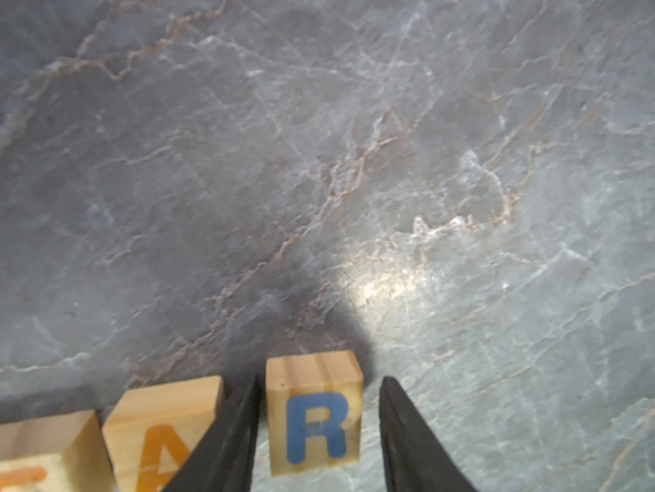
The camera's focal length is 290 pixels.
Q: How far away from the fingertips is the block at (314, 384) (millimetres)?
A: Roughly 16 mm.
